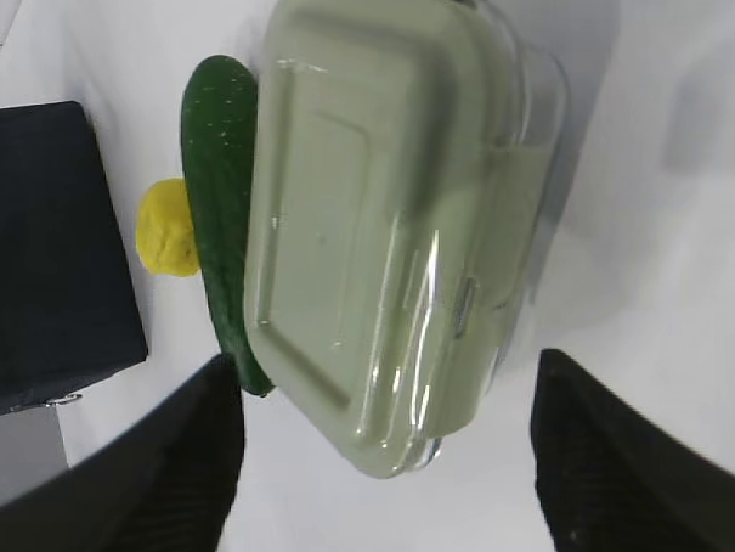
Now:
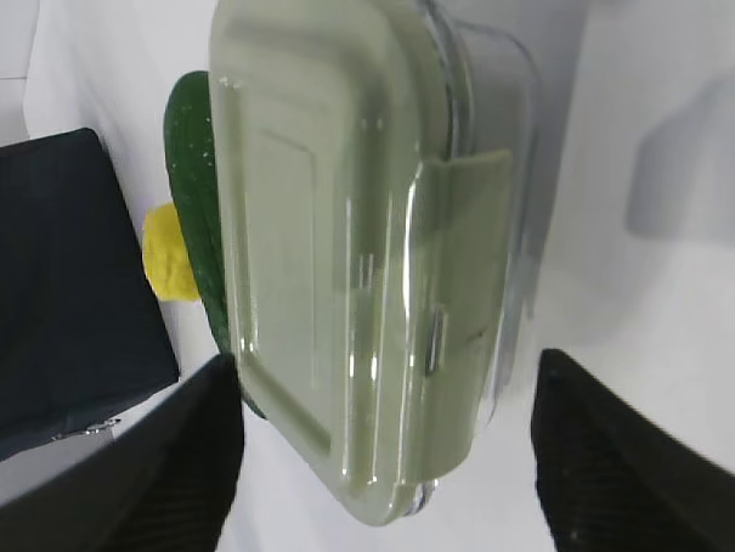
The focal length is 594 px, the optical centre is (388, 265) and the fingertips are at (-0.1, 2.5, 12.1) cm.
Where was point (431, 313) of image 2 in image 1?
[466, 283]
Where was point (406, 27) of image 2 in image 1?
[480, 30]
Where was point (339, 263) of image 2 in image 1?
[383, 235]
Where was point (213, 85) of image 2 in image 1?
[266, 66]
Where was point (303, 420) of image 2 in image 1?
[318, 381]
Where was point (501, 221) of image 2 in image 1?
[529, 209]
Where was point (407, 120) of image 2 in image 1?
[472, 112]
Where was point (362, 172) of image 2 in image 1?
[423, 154]
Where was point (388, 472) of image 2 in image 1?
[403, 428]
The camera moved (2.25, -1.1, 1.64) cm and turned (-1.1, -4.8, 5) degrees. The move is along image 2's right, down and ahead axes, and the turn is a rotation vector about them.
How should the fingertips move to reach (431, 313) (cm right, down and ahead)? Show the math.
Same point in image 1: (466, 283)
Lens distortion: small
Without the rotation = (466, 283) rotated by (1.1, 4.8, -5) degrees = (518, 263)
Parallax in x = 518 - 431 = 87 px
Pixels from centre = 518 - 388 = 130 px
Depth = (focal length × move right - pixels from centre × move ahead) / parallax = (594 × 2.25 - 130 × 1.64) / 87 = (1336.5 - 213.2) / 87 = 1123.3 / 87 = 12.9 cm
Right of the camera = (x - centre x) × depth / focal length = (431 - 388) × 12.9 / 594 = 0.9 cm
Down from the camera = (y - centre y) × depth / focal length = (313 - 265) × 12.9 / 594 = 1.0 cm
From the fingertips = (right, down, depth) - fingertips = (0.9, 1.0, 12.9) - (-0.1, 2.5, 12.1) = (1.0, -1.5, 0.8) cm
Between the fingers? maybe
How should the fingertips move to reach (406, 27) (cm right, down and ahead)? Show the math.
Same point in image 1: (480, 30)
Lens distortion: small
Without the rotation = (480, 30) rotated by (1.1, 4.8, -5) degrees = (511, 3)
Parallax in x = 511 - 406 = 105 px
Pixels from centre = 511 - 388 = 123 px
Depth = (focal length × move right - pixels from centre × move ahead) / parallax = (594 × 2.25 - 123 × 1.64) / 105 = (1336.5 - 201.72) / 105 = 1134.78 / 105 = 10.8 cm
Right of the camera = (x - centre x) × depth / focal length = (406 - 388) × 10.8 / 594 = 0.3 cm
Down from the camera = (y - centre y) × depth / focal length = (27 - 265) × 10.8 / 594 = -4.3 cm
From the fingertips = (right, down, depth) - fingertips = (0.3, -4.3, 10.8) - (-0.1, 2.5, 12.1) = (0.4, -6.8, -1.3) cm
Between the fingers? no
